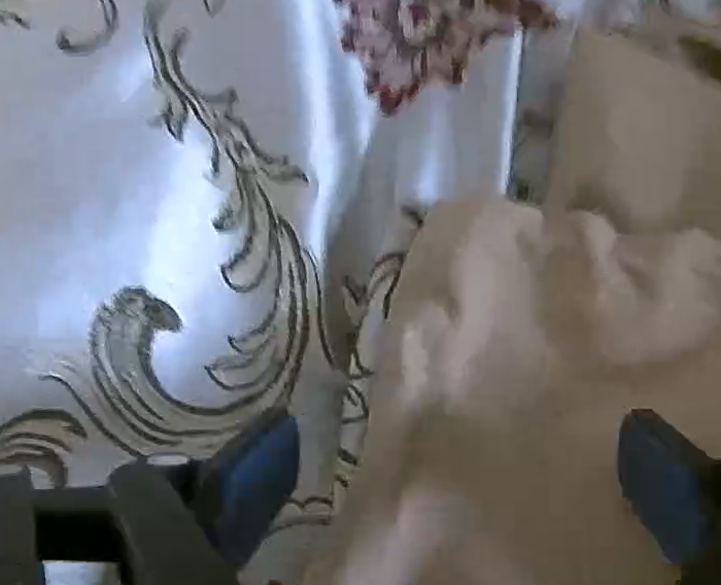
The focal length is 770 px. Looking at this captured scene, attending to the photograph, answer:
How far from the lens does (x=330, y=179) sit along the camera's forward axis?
0.810 ft

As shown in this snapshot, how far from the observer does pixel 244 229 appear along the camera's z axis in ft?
0.77

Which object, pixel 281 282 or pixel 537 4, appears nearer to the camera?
pixel 281 282

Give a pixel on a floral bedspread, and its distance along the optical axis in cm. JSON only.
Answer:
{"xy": [119, 61], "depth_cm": 24.9}

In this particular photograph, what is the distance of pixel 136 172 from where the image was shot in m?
0.23

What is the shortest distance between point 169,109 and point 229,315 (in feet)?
0.25

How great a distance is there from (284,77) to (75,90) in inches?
2.88

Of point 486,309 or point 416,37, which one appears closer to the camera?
point 486,309

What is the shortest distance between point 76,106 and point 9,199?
0.04 meters

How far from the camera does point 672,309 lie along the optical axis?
0.649 ft

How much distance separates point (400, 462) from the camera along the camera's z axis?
0.591 feet

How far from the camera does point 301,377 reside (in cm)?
21.7

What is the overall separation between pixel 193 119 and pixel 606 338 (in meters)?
0.15

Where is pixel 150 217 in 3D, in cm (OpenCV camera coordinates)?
(-6.4, -2.2, 22.6)

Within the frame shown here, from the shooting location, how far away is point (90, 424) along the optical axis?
0.19 metres

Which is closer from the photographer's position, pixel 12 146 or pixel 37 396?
pixel 37 396

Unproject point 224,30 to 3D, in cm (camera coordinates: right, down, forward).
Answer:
(-5.1, -9.3, 26.1)

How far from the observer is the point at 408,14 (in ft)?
0.94
